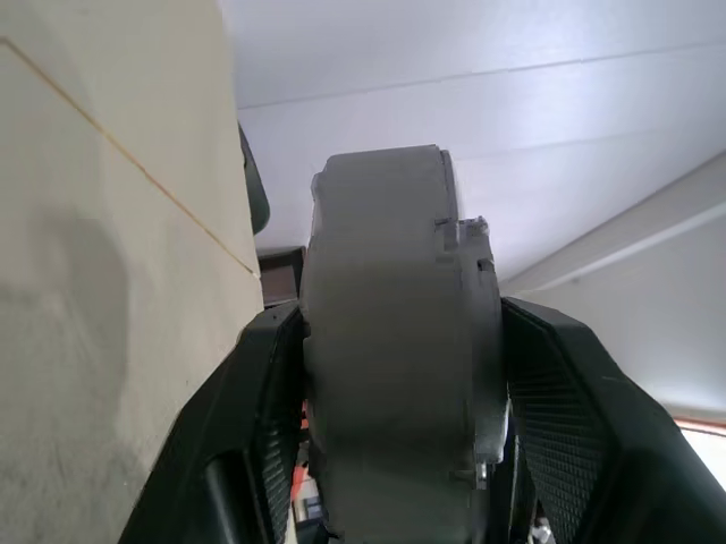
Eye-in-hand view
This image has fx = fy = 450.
Looking through the camera, the housing at x=393, y=340 is about 3 inches away.
Of the pair pixel x=427, y=443 and pixel x=660, y=69, the one farther out is pixel x=660, y=69.
The scene depth at pixel x=438, y=198 is 4 inches.
Pixel x=324, y=436 has a depth from the camera of 3 inches.
The estimated depth of pixel x=499, y=304 from the camera is 3 inches.
Pixel x=324, y=436 lies at a distance from the housing at x=393, y=340 of about 1 inch.
Measured in 3D, the distance from pixel x=499, y=304 to pixel x=660, y=69 is 41 inches.
